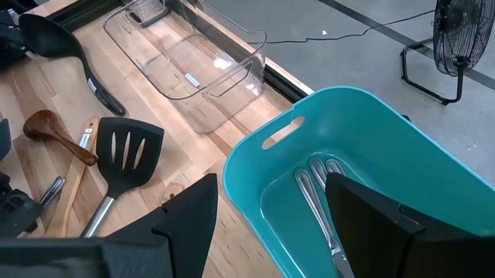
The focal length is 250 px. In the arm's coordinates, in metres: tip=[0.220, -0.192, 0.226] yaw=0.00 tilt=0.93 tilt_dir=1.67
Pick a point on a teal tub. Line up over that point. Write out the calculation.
Teal tub: at (353, 130)
Where the gripper would land: (287, 254)
Offset right in the image ≈ 0.094 m
Offset up in the image ≈ 0.134 m
Image right, in the arm's axes = (cos(yaw), sin(yaw)) = (cos(0.00), sin(0.00)) = (1.000, 0.000)
Image up, in the arm's axes = (-sin(yaw), cos(yaw)) = (0.000, 1.000)
Move = offset right * image right + offset up * image up = 0.094 * (1.000, 0.000) + 0.134 * (0.000, 1.000) = (0.094, 0.134) m
Target = tip + move = (0.220, -0.192) + (0.094, 0.134) = (0.314, -0.058) m
Length of the move = sqrt(0.094^2 + 0.134^2) = 0.164 m
Lined up to begin with (within 0.02 m)? 0.164 >= 0.02, so no
